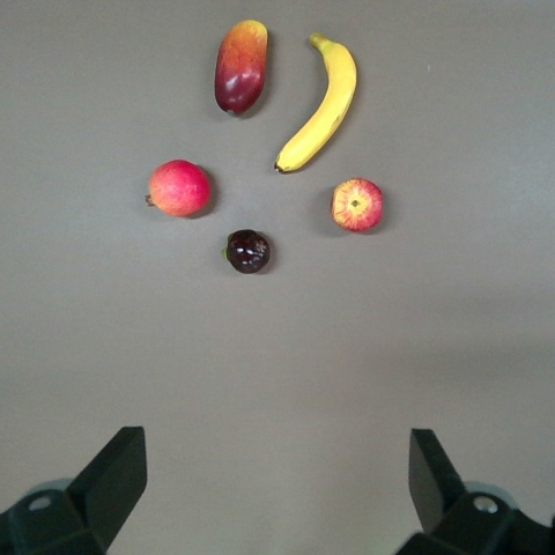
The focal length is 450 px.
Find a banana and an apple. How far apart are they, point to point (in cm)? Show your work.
Banana: at (320, 126), depth ≈ 58.9 cm
Apple: at (356, 205), depth ≈ 57.0 cm
Offset in the image plane ≈ 11.6 cm
Depth offset = 58.9 - 57.0 = 1.9 cm
Straight-line distance = √(offset in the image plane² + depth offset²) = √(11.6² + 1.9²) = 11.8 cm
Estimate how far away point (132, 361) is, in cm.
67.6
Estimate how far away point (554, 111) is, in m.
0.60
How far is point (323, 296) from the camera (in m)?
0.65
